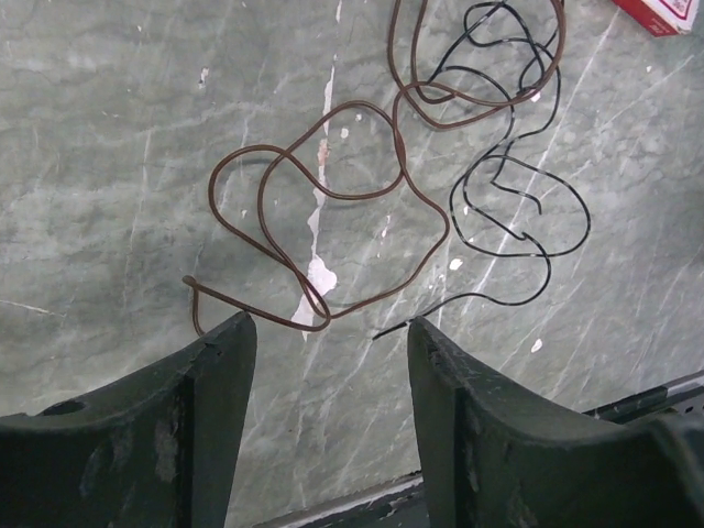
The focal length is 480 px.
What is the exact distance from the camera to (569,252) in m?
0.30

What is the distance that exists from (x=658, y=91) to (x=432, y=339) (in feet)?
0.90

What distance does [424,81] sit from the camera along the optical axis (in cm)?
20.2

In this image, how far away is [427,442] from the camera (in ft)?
0.36

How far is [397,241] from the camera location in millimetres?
225

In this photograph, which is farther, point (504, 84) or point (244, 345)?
point (504, 84)

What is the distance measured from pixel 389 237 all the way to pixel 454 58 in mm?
84

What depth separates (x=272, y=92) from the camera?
0.17 m

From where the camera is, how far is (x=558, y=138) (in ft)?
0.85

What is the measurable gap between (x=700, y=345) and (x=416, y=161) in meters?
0.41

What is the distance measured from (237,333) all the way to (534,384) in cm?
26.3

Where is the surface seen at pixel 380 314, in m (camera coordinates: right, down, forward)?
(0.014, 0.025, 0.234)

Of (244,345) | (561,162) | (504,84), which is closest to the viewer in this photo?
(244,345)

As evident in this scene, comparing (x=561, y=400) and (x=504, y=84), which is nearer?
(x=504, y=84)

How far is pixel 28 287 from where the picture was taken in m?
0.15

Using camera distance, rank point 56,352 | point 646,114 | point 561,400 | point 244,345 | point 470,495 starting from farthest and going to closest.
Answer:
1. point 561,400
2. point 646,114
3. point 56,352
4. point 244,345
5. point 470,495

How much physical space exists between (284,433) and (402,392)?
6.9 centimetres

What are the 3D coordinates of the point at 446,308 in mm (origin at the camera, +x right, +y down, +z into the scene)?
(51, 24, 257)

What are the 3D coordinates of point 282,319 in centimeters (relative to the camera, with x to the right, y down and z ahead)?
(-3.0, 2.4, 20.7)

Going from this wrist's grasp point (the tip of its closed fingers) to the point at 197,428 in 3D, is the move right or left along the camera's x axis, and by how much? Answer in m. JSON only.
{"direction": "left", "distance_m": 0.023}

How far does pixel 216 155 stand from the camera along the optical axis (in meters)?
0.17

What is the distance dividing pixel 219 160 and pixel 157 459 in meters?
0.12

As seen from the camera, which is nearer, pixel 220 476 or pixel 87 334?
pixel 220 476

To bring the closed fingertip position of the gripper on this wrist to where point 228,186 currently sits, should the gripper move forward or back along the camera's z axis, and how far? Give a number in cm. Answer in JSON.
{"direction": "forward", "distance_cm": 2.7}

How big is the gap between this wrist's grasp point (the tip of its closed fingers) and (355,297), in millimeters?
75

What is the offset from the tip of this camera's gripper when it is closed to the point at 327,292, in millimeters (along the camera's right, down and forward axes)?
(-4, -6, 65)

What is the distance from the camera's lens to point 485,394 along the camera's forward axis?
8.5cm
